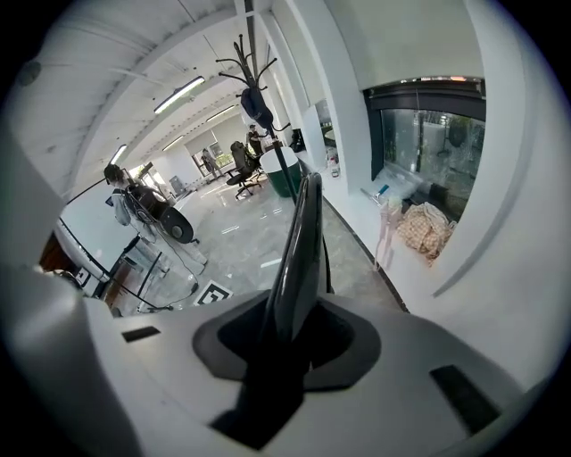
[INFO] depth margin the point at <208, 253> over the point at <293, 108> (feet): 1.5
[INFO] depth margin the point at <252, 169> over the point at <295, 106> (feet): 5.9
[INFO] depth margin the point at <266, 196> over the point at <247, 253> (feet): 3.3
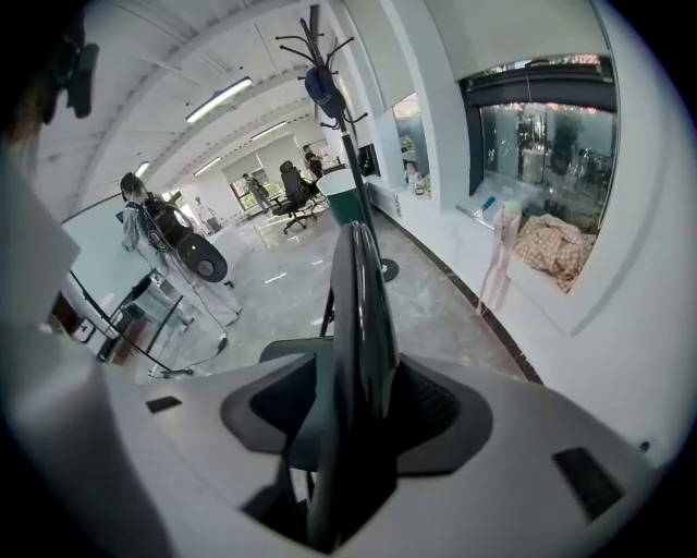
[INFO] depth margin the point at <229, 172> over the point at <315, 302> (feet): 7.5
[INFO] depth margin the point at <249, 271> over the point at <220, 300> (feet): 2.8
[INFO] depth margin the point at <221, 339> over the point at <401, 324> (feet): 1.0
